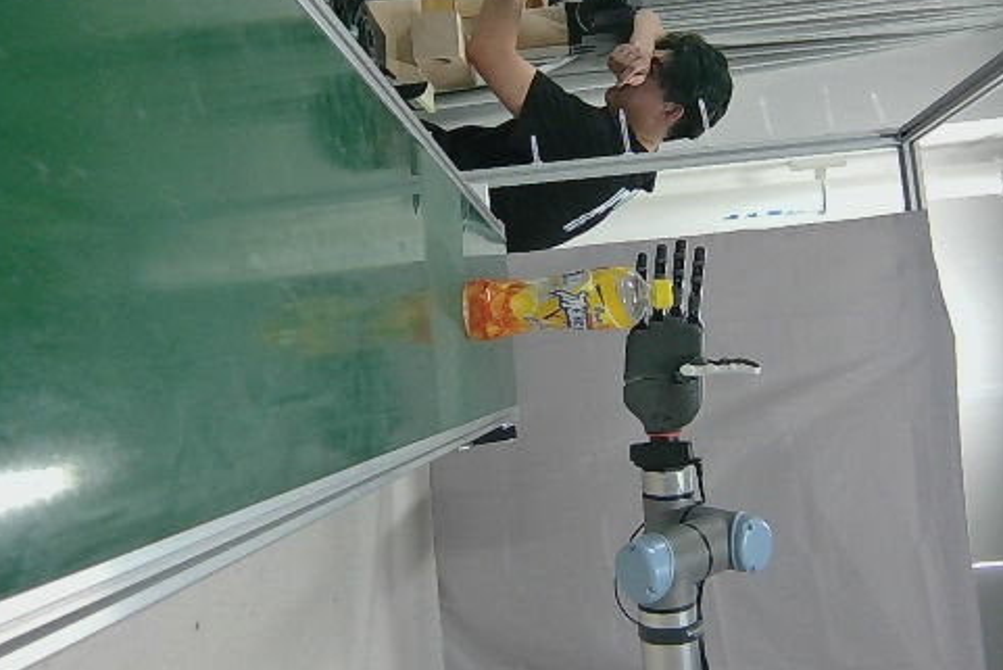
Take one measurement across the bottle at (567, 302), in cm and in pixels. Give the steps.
Real span ≈ 5.9 cm
Edges: (565, 274), (570, 328)
Span in pixels = sqrt((570 - 565)^2 + (328 - 274)^2) = 54 px
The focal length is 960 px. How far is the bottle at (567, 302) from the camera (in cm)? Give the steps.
Distance from the camera = focal length * real span / span in pixels = 960 * 5.9 / 54 = 104.9 cm
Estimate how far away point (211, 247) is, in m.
0.37
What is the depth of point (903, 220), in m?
1.70
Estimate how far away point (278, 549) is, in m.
0.95
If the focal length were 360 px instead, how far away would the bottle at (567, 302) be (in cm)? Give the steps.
Distance from the camera = focal length * real span / span in pixels = 360 * 5.9 / 54 = 39.3 cm
